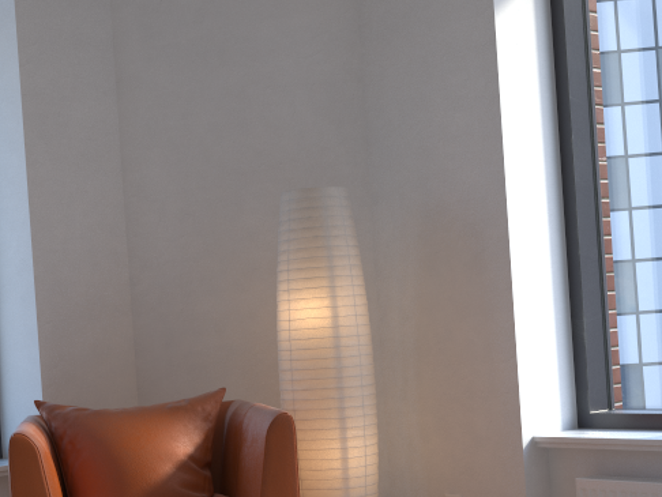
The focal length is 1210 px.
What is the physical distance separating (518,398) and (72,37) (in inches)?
87.1

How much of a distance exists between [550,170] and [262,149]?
112 centimetres

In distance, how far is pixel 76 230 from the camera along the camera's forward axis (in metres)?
4.71

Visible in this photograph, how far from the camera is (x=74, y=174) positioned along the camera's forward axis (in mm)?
4728

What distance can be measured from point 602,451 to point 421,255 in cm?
99

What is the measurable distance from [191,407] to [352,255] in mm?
828

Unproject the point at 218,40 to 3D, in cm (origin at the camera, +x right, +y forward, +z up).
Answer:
(-46, 493, 84)

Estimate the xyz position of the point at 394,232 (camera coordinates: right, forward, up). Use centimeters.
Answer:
(24, 480, 6)

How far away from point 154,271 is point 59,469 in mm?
1128

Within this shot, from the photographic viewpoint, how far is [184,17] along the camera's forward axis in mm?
4937

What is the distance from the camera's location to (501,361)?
4439mm

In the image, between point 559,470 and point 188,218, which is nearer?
point 559,470

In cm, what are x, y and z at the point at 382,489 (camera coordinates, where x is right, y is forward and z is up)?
(21, 481, -96)

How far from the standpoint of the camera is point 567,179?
4659 mm

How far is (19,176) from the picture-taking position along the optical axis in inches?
181

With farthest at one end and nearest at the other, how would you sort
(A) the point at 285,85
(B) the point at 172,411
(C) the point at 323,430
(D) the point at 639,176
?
1. (A) the point at 285,85
2. (D) the point at 639,176
3. (C) the point at 323,430
4. (B) the point at 172,411

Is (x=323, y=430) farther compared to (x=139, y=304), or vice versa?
(x=139, y=304)

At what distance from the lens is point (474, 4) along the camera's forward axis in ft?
14.9

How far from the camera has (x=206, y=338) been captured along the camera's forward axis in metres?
4.85

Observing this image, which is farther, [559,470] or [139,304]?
[139,304]

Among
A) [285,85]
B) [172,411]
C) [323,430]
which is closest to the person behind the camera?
[172,411]

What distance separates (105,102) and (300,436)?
5.22 feet

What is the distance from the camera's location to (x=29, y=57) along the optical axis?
464cm
